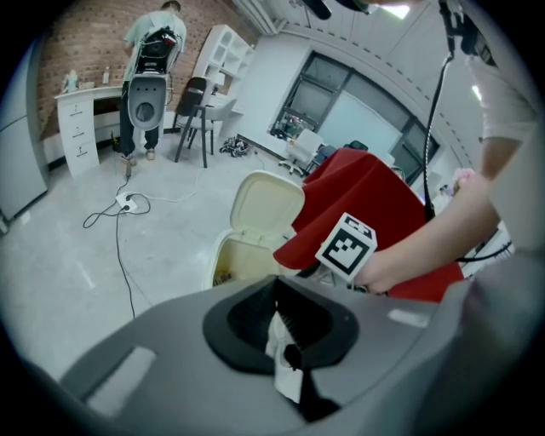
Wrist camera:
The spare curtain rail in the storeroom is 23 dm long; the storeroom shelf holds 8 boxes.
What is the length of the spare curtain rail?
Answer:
The spare curtain rail is 23 dm long.
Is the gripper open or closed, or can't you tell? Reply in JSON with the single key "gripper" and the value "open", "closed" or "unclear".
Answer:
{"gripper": "closed"}
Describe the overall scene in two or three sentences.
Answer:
This is a fisheye view of a bright room with a pale shiny floor, a brick wall on the left and dark-framed windows at the back. A cream bin with its lid raised stands near a red cloth, and an arm reaches in from the right beside a white cube with a black-and-white marker. In the background, a person stands near a white desk and a dark chair.
Please report the distance between the lens and the bin @ x=248, y=230.
Answer:
431 millimetres.
